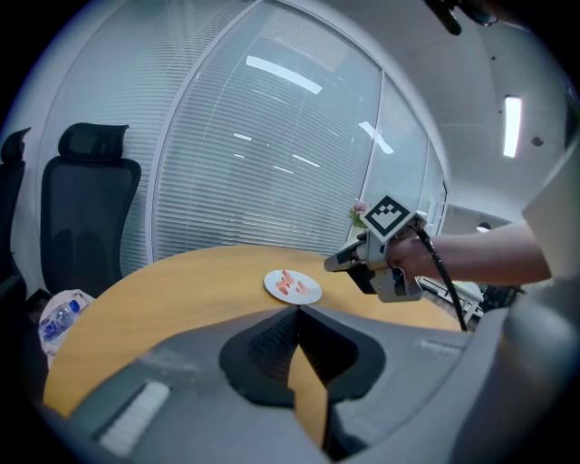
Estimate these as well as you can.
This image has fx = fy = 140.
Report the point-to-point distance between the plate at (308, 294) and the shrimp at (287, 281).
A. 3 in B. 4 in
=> A
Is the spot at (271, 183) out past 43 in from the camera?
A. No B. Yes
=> A
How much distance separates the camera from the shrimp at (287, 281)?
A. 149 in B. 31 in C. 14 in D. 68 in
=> C
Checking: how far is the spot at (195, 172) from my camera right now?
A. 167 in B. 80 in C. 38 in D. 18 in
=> D
